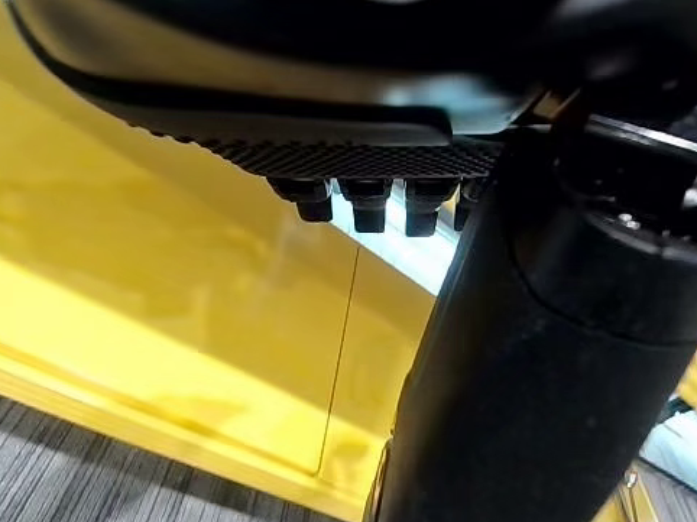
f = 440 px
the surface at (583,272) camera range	6.0cm.
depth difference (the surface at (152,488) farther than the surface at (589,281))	49.7cm.
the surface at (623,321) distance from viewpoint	6.2cm.
